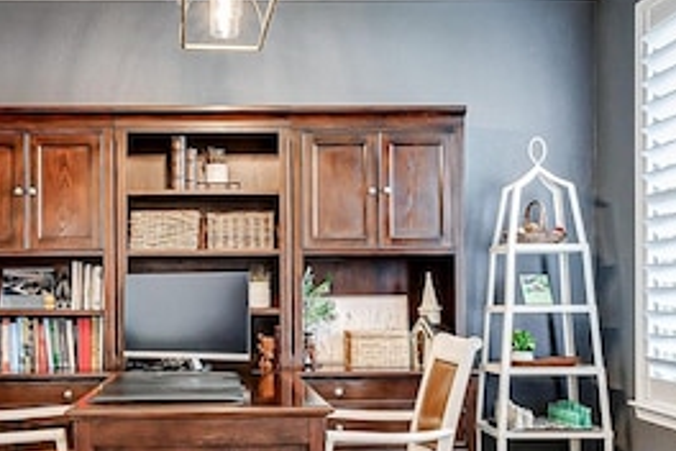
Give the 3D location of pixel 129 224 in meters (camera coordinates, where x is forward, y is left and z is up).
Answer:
(4.00, 0.97, 0.00)

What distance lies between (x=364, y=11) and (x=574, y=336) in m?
1.92

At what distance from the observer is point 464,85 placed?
4587 millimetres

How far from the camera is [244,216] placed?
13.6ft

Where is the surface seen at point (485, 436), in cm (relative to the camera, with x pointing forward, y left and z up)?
(438, -72, -105)

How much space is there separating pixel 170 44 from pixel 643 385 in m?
2.73

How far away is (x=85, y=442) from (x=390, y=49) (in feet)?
9.06

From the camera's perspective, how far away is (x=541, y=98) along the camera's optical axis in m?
4.63

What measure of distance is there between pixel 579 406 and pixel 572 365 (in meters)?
0.22

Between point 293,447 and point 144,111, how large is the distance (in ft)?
6.45

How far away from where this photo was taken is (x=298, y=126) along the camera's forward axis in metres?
4.08

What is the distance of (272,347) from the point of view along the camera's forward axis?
4.10m

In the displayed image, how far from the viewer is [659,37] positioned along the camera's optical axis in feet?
13.0

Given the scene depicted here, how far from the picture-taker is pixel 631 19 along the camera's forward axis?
14.0 feet

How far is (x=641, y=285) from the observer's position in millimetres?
4044

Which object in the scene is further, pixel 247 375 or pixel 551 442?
pixel 551 442

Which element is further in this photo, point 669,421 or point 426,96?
point 426,96

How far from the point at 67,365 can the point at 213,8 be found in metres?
1.99

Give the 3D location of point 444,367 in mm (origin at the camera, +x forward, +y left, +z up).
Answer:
(3258, -383, -526)

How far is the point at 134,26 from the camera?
4.40 m
